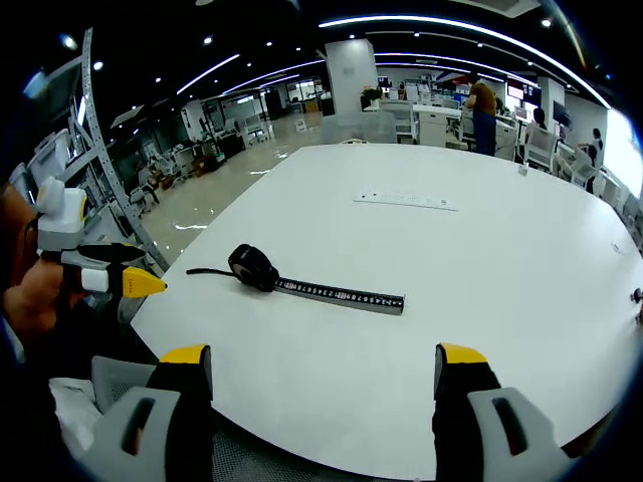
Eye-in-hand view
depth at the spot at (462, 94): 3.451 m
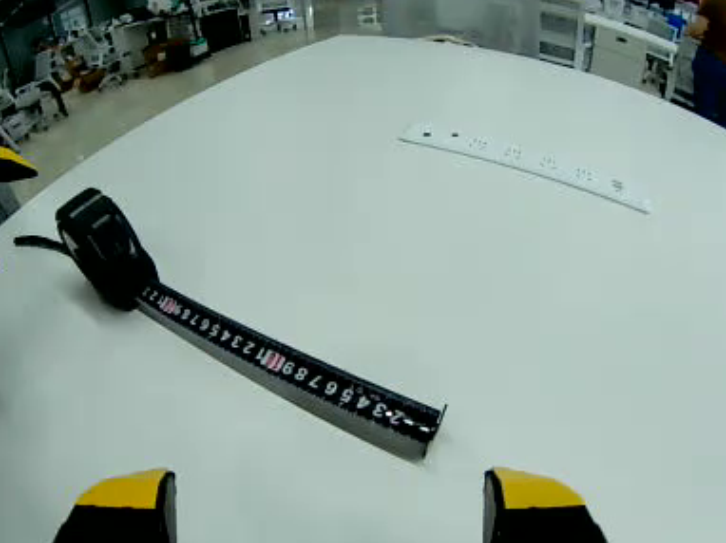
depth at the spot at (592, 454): 0.187 m
